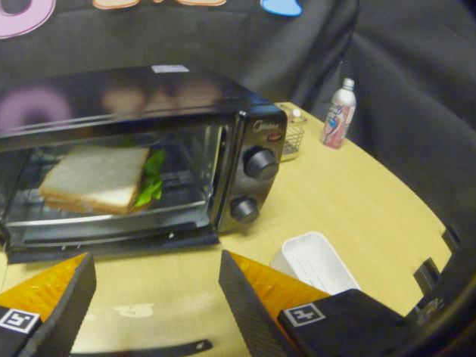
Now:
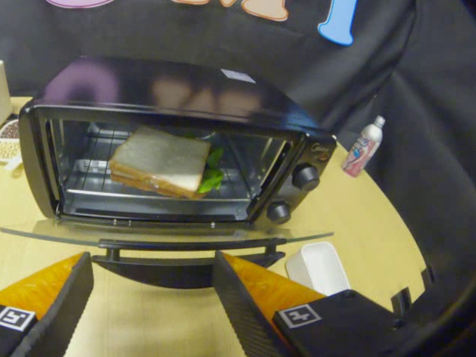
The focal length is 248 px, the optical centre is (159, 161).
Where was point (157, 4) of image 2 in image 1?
[89, 15]
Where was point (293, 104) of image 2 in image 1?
[231, 85]
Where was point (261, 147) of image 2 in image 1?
[202, 140]
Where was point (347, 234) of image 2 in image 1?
[342, 213]
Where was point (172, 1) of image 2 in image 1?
[101, 9]
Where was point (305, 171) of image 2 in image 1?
[257, 156]
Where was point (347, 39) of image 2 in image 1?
[295, 9]
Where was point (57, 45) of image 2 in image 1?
[1, 76]
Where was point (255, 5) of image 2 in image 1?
out of view
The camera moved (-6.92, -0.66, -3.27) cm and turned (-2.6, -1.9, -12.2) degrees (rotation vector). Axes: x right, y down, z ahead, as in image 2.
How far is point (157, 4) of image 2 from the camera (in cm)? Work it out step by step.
Same point in image 1: (89, 15)
Lens distortion: too large to triangulate
Estimated depth ≈ 53.9 cm
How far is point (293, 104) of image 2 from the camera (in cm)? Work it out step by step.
Same point in image 1: (231, 85)
Lens distortion: too large to triangulate
Estimated depth ≈ 30.4 cm
